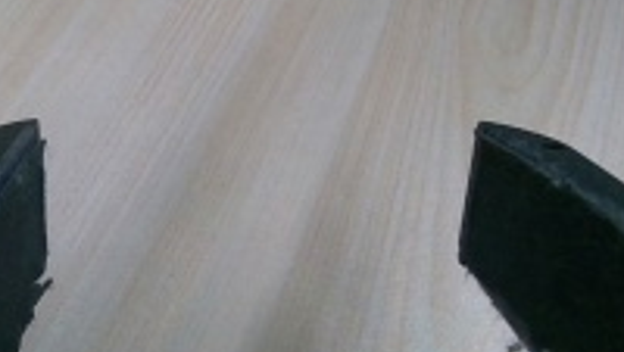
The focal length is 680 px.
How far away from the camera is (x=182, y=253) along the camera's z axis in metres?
0.15

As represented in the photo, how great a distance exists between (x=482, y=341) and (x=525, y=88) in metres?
0.07

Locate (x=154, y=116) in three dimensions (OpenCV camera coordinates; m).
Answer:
(-0.041, -0.015, 0.170)

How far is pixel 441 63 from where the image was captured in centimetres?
19.4

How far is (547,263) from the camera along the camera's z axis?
0.293ft

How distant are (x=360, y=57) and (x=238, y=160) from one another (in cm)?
4.9

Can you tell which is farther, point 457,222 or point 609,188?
point 457,222

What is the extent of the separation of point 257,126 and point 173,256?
42mm

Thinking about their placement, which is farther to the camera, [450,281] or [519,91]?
[519,91]

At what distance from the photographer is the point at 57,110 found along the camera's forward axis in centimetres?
16.7

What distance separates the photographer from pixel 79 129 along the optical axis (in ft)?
0.54

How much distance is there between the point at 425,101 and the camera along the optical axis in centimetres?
18.7

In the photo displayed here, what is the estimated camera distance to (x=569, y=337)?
86mm

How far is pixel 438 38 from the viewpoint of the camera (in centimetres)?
20.0

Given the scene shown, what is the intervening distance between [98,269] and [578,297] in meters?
0.10

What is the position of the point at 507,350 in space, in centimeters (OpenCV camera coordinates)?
(4.0, 3.6, 15.4)

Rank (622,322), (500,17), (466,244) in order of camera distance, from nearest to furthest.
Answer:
1. (622,322)
2. (466,244)
3. (500,17)

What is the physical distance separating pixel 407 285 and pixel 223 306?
0.04 metres

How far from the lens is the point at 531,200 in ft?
0.30

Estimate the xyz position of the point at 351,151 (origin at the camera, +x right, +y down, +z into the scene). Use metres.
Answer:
(0.009, -0.006, 0.175)

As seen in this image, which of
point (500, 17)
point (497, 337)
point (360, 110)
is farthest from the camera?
point (500, 17)

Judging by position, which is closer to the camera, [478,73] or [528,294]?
[528,294]
